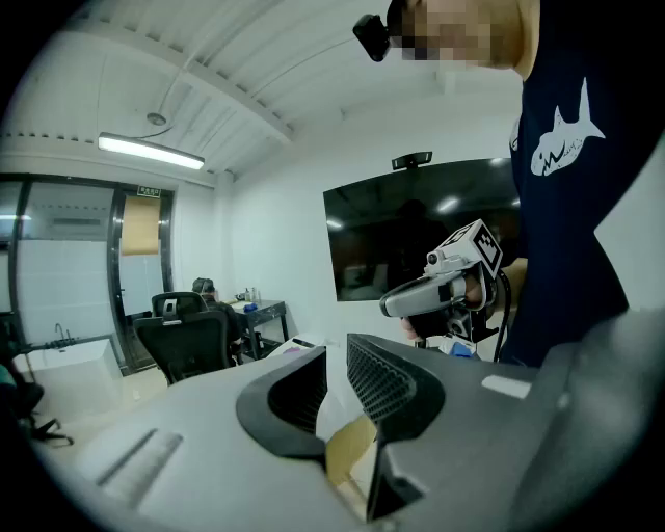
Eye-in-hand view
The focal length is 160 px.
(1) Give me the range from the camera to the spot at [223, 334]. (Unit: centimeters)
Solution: 69.9 cm.
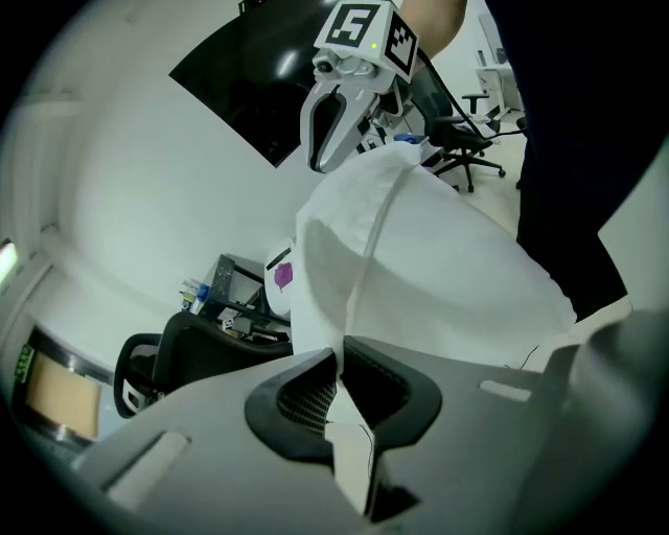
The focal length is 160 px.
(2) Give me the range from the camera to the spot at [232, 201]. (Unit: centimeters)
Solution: 101.1 cm.
